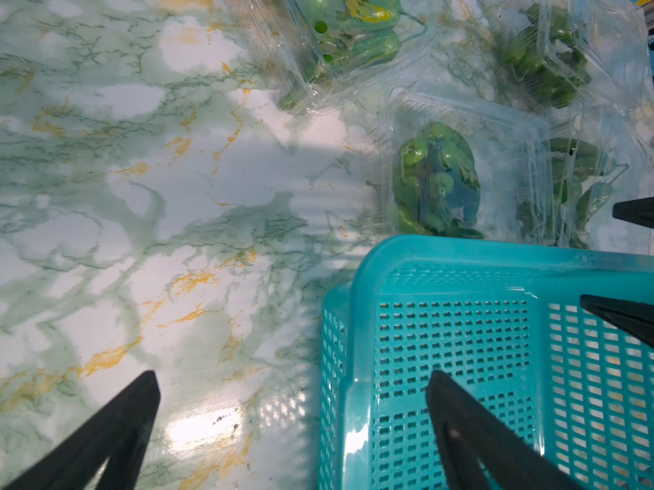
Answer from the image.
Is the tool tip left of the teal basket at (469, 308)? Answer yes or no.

yes

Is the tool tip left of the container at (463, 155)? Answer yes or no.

yes

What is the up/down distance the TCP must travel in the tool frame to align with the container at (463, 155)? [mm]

That's 29 mm up, gripper frame.

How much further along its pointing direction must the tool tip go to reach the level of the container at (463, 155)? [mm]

200 mm.

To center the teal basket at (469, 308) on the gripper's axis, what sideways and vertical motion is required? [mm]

It's 185 mm right and 106 mm down.

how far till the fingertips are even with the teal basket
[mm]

154 mm more.

